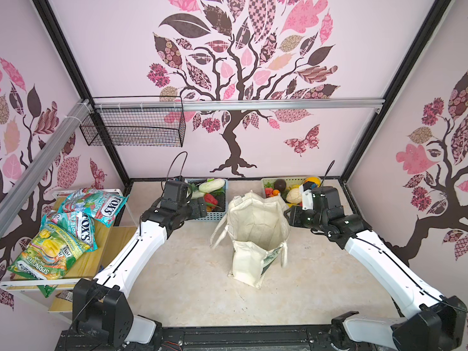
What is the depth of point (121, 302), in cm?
42.1
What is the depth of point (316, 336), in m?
0.761
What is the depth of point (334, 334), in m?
0.678
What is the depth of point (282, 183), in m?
1.112
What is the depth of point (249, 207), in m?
0.932
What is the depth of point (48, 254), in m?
0.546
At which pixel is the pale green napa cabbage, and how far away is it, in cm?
(210, 185), 107.1 cm
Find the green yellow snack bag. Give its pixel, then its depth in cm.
(54, 247), 55.0 cm
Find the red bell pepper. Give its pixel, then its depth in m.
(208, 197), 1.063 m
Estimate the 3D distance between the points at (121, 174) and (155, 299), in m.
0.663
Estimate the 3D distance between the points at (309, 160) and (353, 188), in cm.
29.7
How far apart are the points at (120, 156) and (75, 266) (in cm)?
70.1
